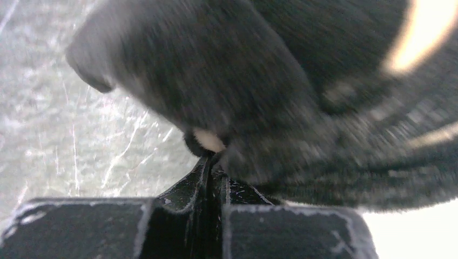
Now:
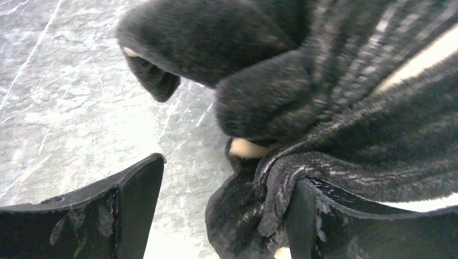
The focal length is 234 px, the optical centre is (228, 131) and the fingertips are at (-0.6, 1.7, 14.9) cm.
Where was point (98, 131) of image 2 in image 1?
[60, 141]
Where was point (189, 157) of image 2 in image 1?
[154, 172]
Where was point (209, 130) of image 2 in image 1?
[176, 146]
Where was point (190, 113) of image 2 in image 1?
[157, 127]
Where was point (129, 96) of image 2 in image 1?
[95, 106]
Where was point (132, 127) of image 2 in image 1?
[96, 139]
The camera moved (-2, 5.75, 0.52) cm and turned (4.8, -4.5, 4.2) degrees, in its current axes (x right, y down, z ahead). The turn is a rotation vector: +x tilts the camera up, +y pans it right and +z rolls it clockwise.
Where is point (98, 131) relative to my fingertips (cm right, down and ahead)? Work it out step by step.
Same point in image 1: (60, 141)
Lens distortion: small
Without the rotation = (60, 141) rotated by (-4.8, 4.5, -4.2) degrees = (87, 171)
Shift in y = 171 - 131 = 40 px
Pixels from centre = 171 - 131 = 40 px
Depth = (focal length · move down - pixels from centre · move ahead) / shift = (234 · 5.75 - 40 · 0.52) / 40 = (1345.5 - 20.8) / 40 = 1324.7 / 40 = 33.1 cm
Right of the camera ≈ -18.5 cm
Down from the camera ≈ 0.0 cm
From the fingertips = (right, down, depth) - fingertips = (-18.5, 0.0, 33.1) - (-0.6, 1.7, 14.9) = (-17.9, -1.7, 18.2) cm
If I closed now, would that point be between the fingertips? no
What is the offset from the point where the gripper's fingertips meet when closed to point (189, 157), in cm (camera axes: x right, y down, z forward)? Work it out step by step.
Same point in image 1: (154, 172)
Lens distortion: small
Without the rotation = (154, 172) rotated by (-4.8, 4.5, -4.2) degrees = (176, 196)
Shift in y = 196 - 157 = 39 px
Pixels from centre = 196 - 131 = 65 px
Depth = (focal length · move down - pixels from centre · move ahead) / shift = (234 · 5.75 - 65 · 0.52) / 39 = (1345.5 - 33.8) / 39 = 1311.7 / 39 = 33.6 cm
Right of the camera = (x - centre x) · depth / focal length = (189 - 228) · 33.6 / 234 = -5.6 cm
Down from the camera = (y - centre y) · depth / focal length = (157 - 131) · 33.6 / 234 = 3.7 cm
From the fingertips = (right, down, depth) - fingertips = (-5.6, 3.7, 33.6) - (-0.6, 1.7, 14.9) = (-5.0, 2.0, 18.7) cm
If I closed now, would that point be between the fingertips? no
